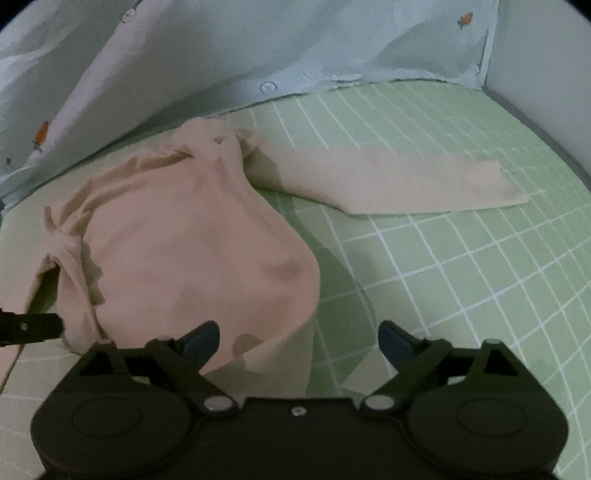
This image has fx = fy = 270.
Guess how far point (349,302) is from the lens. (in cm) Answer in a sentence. That's 18.9 centimetres.
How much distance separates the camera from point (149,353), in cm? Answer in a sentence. It's roughly 7.1 centimetres from the lens.
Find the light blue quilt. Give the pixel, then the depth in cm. (221,48), 29.6 centimetres
